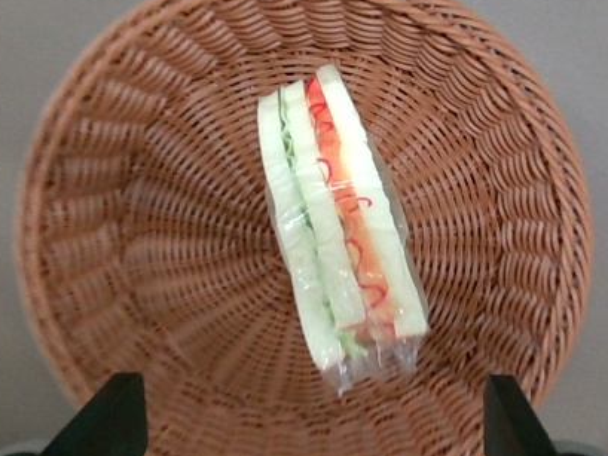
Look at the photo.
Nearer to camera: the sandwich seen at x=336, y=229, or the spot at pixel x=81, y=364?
sandwich seen at x=336, y=229
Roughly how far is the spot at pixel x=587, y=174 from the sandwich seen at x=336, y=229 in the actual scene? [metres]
0.179
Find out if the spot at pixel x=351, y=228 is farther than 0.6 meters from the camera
Nope
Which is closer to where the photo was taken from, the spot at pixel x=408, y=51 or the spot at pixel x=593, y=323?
spot at pixel x=408, y=51
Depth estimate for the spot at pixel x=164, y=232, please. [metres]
0.345
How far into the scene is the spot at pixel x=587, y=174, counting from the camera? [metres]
0.327
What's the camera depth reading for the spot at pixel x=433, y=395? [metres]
0.338
